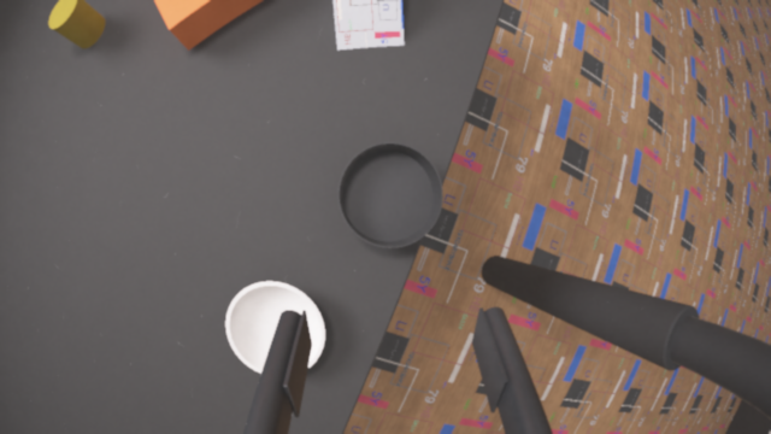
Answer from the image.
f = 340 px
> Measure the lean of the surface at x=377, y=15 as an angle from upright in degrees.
60
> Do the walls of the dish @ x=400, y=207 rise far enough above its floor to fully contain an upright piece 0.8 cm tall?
yes
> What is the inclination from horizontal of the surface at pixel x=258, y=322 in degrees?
2
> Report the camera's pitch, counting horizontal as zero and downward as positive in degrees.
84
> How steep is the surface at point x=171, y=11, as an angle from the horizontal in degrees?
0
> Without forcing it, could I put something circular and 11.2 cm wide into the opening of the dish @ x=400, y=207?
no
